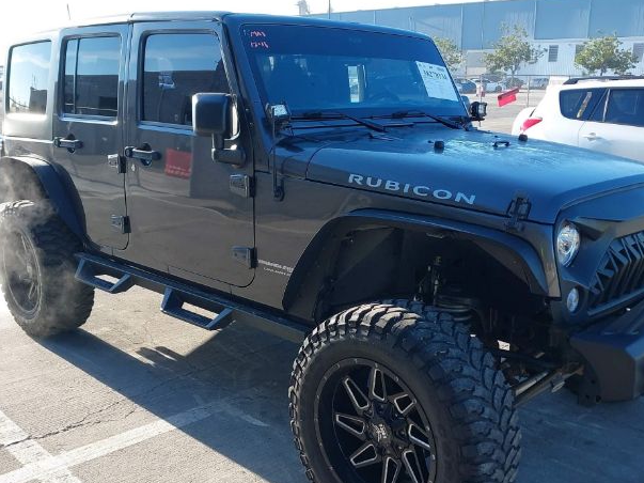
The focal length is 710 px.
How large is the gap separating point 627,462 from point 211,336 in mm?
2976

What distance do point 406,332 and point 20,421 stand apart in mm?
2493

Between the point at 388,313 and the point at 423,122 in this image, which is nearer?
the point at 388,313

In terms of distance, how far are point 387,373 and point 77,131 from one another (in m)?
2.91

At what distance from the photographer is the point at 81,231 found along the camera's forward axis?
4.89 m

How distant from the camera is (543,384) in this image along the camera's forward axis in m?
2.92

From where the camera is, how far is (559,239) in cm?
262

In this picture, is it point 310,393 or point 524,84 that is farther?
point 524,84

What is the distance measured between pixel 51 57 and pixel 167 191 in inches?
67.3

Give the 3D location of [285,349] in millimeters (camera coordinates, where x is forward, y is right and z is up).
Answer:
(5014, -254, -764)

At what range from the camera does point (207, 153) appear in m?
3.67

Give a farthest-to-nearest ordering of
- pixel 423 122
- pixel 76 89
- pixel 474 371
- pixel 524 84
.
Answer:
pixel 524 84 → pixel 76 89 → pixel 423 122 → pixel 474 371

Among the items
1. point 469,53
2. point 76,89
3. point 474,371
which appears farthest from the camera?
point 469,53

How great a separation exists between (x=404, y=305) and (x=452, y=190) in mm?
488

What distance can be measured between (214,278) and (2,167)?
2.61 meters

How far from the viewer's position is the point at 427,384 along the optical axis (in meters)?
2.55

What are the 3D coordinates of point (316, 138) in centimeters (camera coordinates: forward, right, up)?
(345, -2, 49)

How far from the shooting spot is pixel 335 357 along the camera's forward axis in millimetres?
2883

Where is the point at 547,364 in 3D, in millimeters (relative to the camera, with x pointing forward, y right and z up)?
(2991, 959, -525)

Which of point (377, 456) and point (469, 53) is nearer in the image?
point (377, 456)

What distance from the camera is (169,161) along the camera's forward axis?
3.92 m

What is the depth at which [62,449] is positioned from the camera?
3.70 meters

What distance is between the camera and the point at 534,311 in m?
3.07
